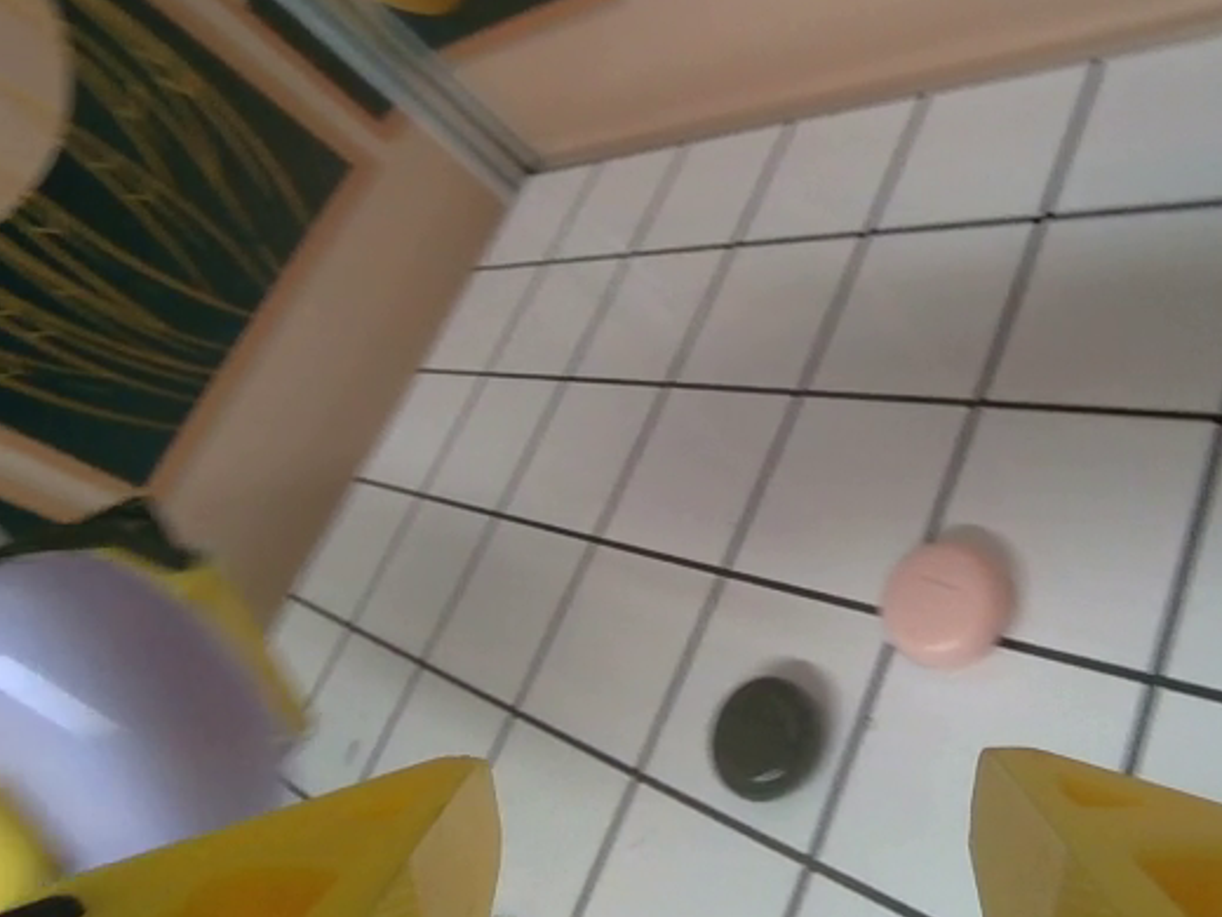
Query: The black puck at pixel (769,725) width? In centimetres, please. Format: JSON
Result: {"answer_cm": 4.5}
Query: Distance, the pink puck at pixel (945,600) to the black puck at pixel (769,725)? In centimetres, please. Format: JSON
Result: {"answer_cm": 8.6}
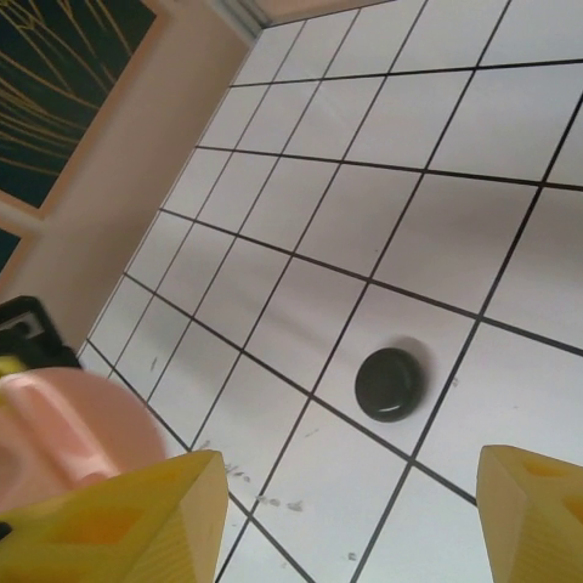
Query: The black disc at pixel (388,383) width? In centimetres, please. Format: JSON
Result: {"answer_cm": 4.7}
